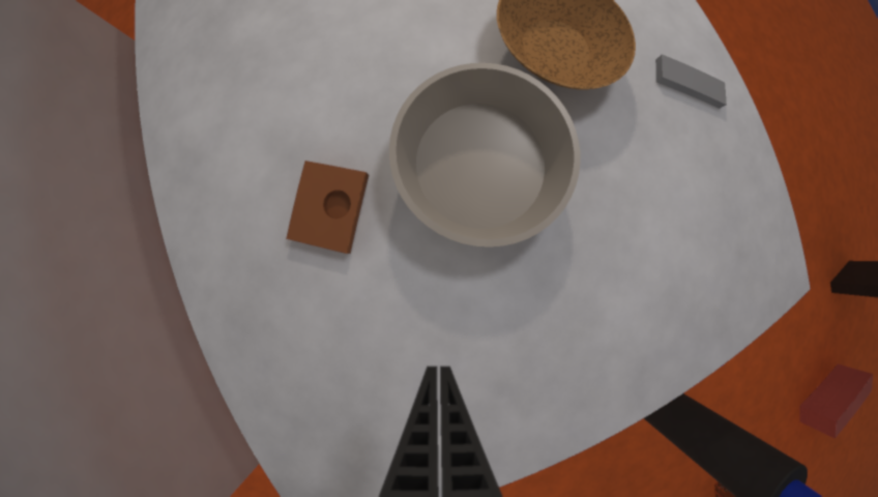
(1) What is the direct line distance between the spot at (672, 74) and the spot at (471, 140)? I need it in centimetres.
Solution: 20.0
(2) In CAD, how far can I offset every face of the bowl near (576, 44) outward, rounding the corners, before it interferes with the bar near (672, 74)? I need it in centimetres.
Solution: 5.2
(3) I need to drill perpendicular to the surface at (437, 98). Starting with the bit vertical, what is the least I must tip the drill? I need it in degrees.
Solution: 77
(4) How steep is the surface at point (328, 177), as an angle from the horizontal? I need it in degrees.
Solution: 0
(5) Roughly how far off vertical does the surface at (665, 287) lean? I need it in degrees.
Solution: 90
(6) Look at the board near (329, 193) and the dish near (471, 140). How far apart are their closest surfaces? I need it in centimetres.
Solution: 2.9
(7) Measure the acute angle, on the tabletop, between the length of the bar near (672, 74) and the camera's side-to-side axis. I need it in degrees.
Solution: 11
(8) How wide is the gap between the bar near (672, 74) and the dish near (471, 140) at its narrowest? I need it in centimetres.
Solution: 12.9
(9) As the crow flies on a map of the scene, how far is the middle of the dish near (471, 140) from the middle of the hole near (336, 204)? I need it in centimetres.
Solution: 11.1
